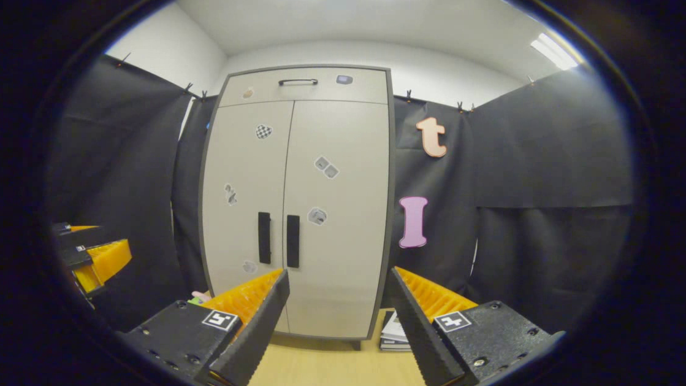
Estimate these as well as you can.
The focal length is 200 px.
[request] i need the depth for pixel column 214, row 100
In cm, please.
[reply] 93.1 cm
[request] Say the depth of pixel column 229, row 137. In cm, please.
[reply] 46.6 cm
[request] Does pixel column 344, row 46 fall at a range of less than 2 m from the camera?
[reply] Yes
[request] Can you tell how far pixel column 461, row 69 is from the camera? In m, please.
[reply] 1.174 m
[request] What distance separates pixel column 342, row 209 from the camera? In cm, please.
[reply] 46.7 cm
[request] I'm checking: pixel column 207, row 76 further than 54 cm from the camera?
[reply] Yes
